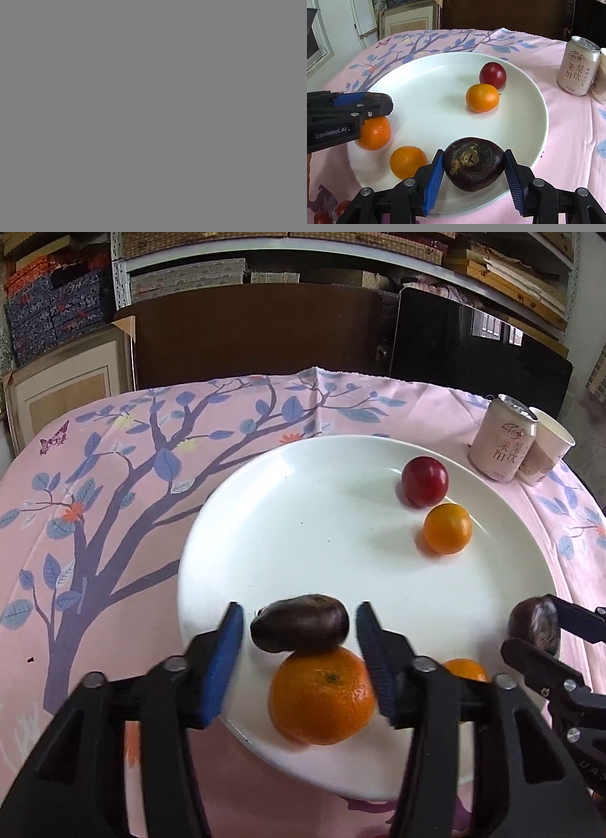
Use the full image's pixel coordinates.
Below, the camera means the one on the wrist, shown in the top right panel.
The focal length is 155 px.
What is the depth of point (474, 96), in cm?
18.2
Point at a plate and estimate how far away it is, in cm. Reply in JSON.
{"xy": [424, 84], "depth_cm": 24.6}
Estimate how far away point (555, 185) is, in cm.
13.3
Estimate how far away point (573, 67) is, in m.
0.195
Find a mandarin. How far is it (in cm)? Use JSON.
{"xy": [375, 133], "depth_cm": 14.2}
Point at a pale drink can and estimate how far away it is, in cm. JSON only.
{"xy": [577, 66], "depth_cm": 18.8}
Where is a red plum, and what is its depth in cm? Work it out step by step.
Position in the image: (492, 75)
Opposite edges: (480, 70), (506, 79)
Size in the image = √((506 - 480)² + (79 - 70)²) = 28 px
True size ≈ 3.8 cm
Distance from the camera = focal length · true size / size in the image = 155 · 3.8 / 28 = 21.0 cm
